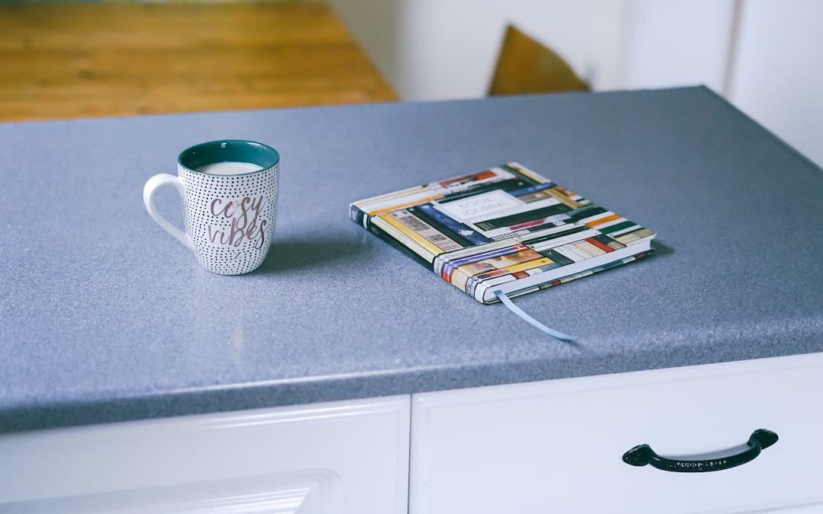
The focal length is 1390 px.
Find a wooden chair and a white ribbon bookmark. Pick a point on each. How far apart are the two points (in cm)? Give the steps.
Wooden chair: at (531, 68), depth ~ 238.2 cm
White ribbon bookmark: at (530, 318), depth ~ 103.5 cm
Gap across the image ~ 38.7 cm
Depth gap = 238.2 - 103.5 = 134.7 cm
Distance = sqrt(gap across the image**2 + depth gap**2) = sqrt(38.7**2 + 134.7**2) = 140.1 cm
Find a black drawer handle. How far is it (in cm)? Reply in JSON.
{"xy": [703, 460], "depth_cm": 109.8}
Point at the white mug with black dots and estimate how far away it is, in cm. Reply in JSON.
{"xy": [224, 202], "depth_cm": 105.8}
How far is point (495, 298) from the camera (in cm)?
106.3
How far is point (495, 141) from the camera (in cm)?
138.3
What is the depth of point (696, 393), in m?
1.077
